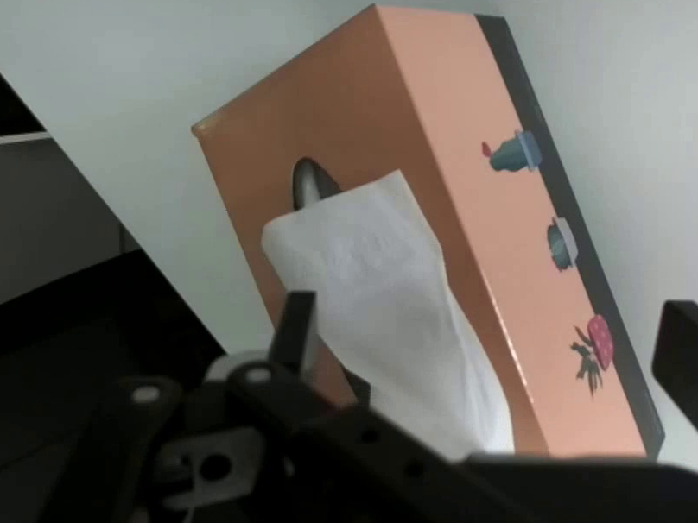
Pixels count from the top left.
measured depth of the surface at 164,85 (inches)	18.8
direct distance the surface at 194,66–the surface at 315,20 (inches)	4.5
tissue box (x, y)	485,219
